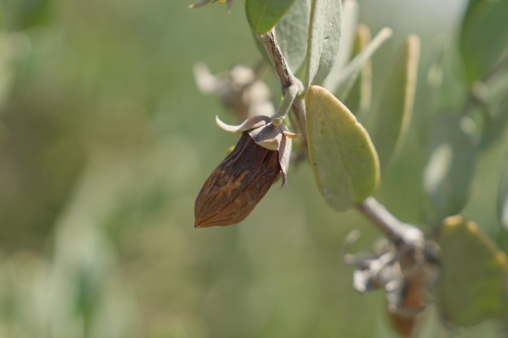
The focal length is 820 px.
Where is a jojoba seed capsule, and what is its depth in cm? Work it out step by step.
Position in the image: (237, 185)
Endpoints: (200, 226), (266, 149)
Size in the image = sqrt((266 - 200)^2 + (226 - 149)^2) = 101 px
True size: about 1.4 cm
Depth = focal length * true size / size in the image = 820 * 1.4 / 101 = 11.4 cm
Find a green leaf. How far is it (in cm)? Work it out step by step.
Position in the image: (397, 103)
Endpoints: (382, 170), (413, 35)
Size in the image = sqrt((413 - 382)^2 + (170 - 35)^2) = 139 px
True size: about 2.4 cm
Depth = focal length * true size / size in the image = 820 * 2.4 / 139 = 14.2 cm
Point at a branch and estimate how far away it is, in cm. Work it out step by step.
Position in the image: (369, 205)
Endpoints: (257, 36), (413, 257)
Size in the image = sqrt((413 - 257)^2 + (257 - 36)^2) = 271 px
True size: about 4.8 cm
Depth = focal length * true size / size in the image = 820 * 4.8 / 271 = 14.5 cm
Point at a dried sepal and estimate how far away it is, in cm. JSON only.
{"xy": [244, 125], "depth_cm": 11.3}
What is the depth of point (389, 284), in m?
0.146
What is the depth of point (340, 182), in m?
0.129
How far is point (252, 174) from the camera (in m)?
0.113
